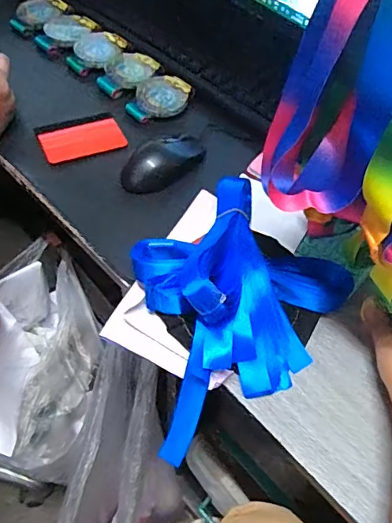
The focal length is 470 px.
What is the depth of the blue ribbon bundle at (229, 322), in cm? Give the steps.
Endpoints: (171, 420), (354, 283)
True span ≈ 21.8 cm
Span in the image = √((354 − 171)² + (420 − 283)²) = 229 px
Depth = focal length × true span / span in the image = 470 × 21.8 / 229 = 44.7 cm
